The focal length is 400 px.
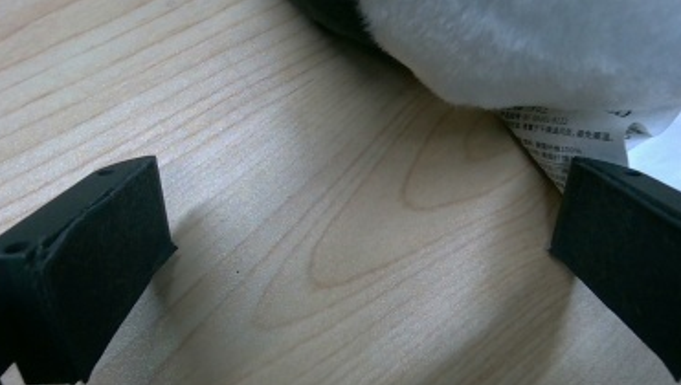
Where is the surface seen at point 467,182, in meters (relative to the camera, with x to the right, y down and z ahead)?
(0.032, -0.003, 0.102)

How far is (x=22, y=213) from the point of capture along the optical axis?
96 millimetres

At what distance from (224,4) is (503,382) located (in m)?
0.127

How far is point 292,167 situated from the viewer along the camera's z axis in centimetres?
10.2

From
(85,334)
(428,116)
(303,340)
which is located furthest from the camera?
(428,116)

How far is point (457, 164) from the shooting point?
0.339 ft

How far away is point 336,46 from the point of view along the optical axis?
4.59 inches

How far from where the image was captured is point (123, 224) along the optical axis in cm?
7.0

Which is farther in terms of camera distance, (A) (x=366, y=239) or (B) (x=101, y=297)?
(A) (x=366, y=239)

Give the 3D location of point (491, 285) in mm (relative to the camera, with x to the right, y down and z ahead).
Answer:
(35, 21, 92)

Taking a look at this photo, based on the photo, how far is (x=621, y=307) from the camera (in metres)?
0.072

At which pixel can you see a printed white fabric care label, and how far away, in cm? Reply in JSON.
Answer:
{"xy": [560, 140], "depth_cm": 8.9}

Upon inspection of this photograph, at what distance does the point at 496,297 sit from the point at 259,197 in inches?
2.39

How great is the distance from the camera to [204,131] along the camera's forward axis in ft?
0.346

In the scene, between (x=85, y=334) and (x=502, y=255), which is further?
(x=502, y=255)

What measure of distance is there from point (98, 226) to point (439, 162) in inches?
3.04

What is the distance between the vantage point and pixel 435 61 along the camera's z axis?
70 mm

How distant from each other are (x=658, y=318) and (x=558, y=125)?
0.042m
